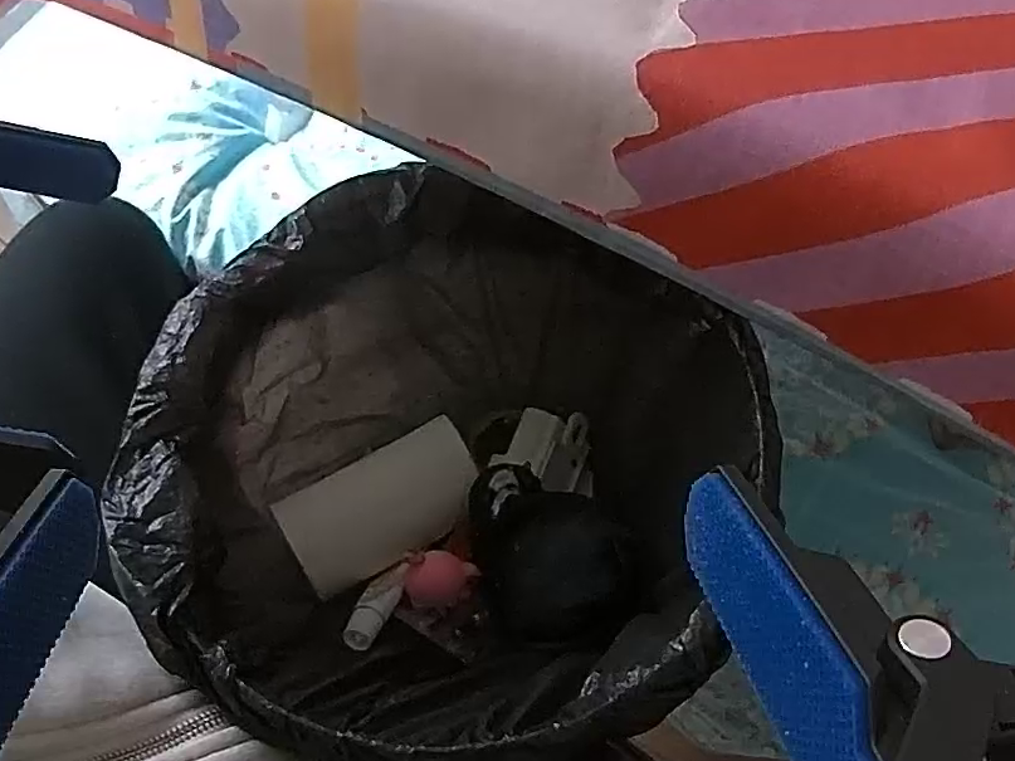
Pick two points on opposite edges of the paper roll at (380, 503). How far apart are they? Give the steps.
Real size ≈ 5.2 cm
Opposite edges: (358, 460), (407, 553)
Apparent size = √((407 - 358)² + (553 - 460)²) = 105 px
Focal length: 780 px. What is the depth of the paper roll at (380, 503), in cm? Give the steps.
Depth = focal length · real size / apparent size = 780 · 5.2 / 105 = 38.6 cm
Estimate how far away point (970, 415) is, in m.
0.181
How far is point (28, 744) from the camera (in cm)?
17.4
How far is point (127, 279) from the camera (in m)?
0.471
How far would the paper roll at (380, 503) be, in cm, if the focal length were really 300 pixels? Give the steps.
Depth = focal length · real size / apparent size = 300 · 5.2 / 105 = 14.9 cm
